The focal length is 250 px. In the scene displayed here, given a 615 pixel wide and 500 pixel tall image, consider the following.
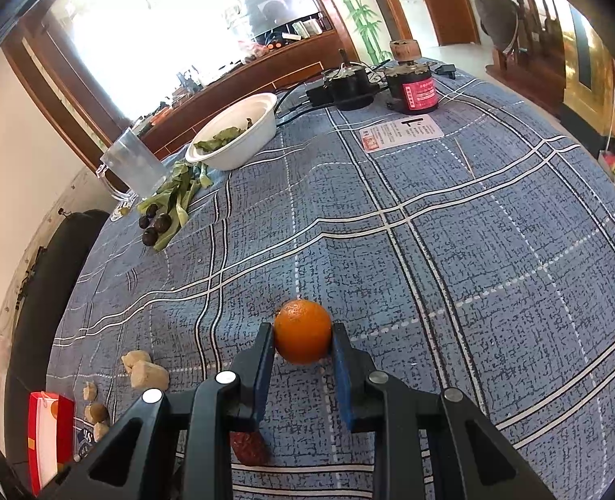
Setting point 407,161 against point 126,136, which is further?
point 126,136

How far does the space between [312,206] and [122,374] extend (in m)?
0.249

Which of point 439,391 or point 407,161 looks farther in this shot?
point 407,161

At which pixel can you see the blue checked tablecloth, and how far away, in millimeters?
(447, 254), 132 millimeters

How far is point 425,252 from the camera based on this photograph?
0.140 meters

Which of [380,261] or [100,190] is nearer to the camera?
[380,261]

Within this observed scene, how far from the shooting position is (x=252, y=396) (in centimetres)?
6.7

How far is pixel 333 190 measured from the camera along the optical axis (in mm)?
206

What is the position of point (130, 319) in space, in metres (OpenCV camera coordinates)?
(-0.199, 0.076, 0.222)

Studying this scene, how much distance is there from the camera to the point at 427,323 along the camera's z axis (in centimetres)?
11.6

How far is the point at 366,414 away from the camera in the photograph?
0.061 m

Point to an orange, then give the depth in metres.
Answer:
[303, 324], 0.106 metres

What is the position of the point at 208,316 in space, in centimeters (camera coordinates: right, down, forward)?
(-7.6, 5.1, 17.7)

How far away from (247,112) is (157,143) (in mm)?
898

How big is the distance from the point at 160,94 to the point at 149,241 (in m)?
1.151

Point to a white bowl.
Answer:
(240, 132)

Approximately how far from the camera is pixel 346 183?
20.6 cm

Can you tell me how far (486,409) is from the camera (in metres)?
0.076

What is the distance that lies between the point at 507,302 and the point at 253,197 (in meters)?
0.236

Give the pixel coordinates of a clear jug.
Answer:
(132, 165)

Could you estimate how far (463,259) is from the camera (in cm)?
12.6
